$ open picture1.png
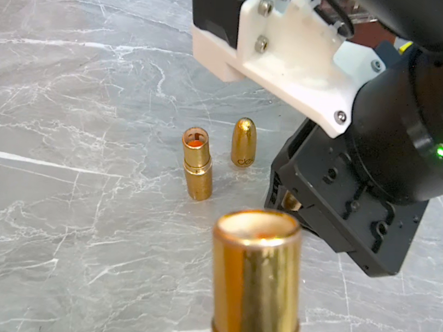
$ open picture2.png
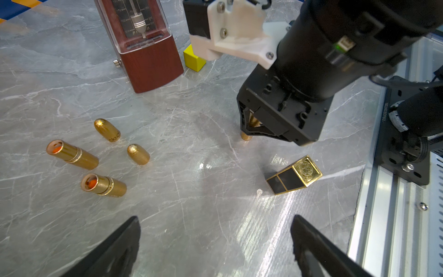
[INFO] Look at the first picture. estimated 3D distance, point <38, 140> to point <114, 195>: 0.080 m.
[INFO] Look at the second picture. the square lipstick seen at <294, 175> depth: 0.158 m.
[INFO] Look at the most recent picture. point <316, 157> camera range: 0.240 m.
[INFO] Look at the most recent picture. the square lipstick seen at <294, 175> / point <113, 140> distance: 0.241 m.
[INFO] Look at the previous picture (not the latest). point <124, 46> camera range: 0.365 m.
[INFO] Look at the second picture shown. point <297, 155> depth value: 0.240 m.
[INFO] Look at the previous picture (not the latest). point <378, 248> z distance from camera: 0.150 m.
